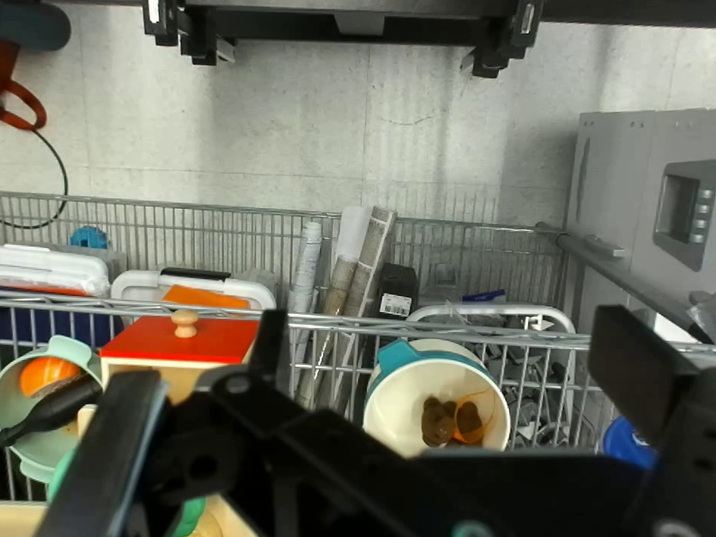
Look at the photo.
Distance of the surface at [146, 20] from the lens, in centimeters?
40.0

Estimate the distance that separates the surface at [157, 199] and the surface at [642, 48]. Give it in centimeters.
103.8

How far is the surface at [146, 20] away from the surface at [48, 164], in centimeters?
95.0

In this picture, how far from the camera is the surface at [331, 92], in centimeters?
114.3

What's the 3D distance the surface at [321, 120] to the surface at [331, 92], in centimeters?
5.8

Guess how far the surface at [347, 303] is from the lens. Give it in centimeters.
109.0

